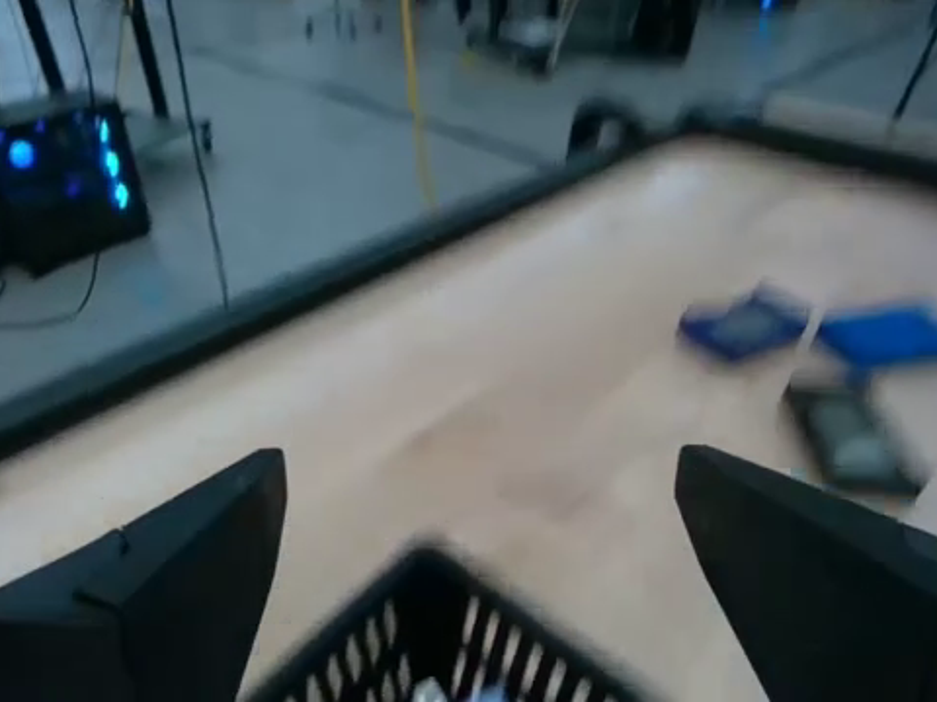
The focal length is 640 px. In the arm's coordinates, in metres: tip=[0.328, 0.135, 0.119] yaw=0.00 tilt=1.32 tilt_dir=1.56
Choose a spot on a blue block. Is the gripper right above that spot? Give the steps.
Blue block: pixel (891, 334)
Where the gripper would land: below the image
Error right in the image ~ 0.237 m
Error up in the image ~ 0.195 m
Image right, in the arm's axes = (cos(yaw), sin(yaw)) = (cos(0.00), sin(0.00)) = (1.000, 0.000)
Image up, in the arm's axes = (-sin(yaw), cos(yaw)) = (0.000, 1.000)
Move = error right * image right + error up * image up = 0.237 * (1.000, 0.000) + 0.195 * (0.000, 1.000) = (0.237, 0.195) m
Target = tip + move = (0.328, 0.135) + (0.237, 0.195) = (0.565, 0.330) m
Distance to move = sqrt(0.237**2 + 0.195**2) = 0.307 m
Lined up (within 0.02 m)? 0.307 >= 0.02, so no
